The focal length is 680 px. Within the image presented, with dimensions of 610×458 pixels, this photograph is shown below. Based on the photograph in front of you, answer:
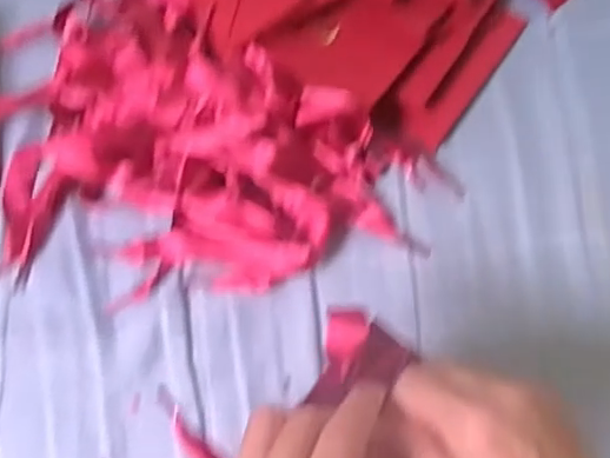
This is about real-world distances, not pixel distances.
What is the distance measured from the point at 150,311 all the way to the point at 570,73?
1.162 ft

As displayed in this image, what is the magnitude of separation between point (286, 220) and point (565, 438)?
23.3 cm

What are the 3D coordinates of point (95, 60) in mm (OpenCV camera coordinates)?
(-158, -129, 514)

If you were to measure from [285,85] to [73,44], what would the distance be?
17.8cm

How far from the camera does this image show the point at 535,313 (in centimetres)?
46.2

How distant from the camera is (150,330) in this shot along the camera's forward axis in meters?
0.47

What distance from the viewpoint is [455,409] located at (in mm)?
301

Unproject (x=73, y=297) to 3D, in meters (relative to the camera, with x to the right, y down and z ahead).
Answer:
(-0.156, 0.044, 0.485)

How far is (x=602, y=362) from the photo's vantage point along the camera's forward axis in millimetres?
449

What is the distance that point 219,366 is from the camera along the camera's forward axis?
469 mm

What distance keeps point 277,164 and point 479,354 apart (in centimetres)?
18.3

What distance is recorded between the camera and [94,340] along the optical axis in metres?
0.47

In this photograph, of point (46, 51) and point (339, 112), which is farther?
point (46, 51)

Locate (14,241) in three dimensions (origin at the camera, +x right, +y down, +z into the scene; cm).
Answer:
(-20.2, 0.7, 49.4)

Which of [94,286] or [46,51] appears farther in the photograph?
[46,51]

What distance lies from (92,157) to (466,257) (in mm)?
271

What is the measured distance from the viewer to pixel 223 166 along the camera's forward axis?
0.46 m

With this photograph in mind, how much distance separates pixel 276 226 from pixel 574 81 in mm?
254

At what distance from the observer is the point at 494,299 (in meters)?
0.47

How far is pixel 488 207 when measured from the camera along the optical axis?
1.589 feet
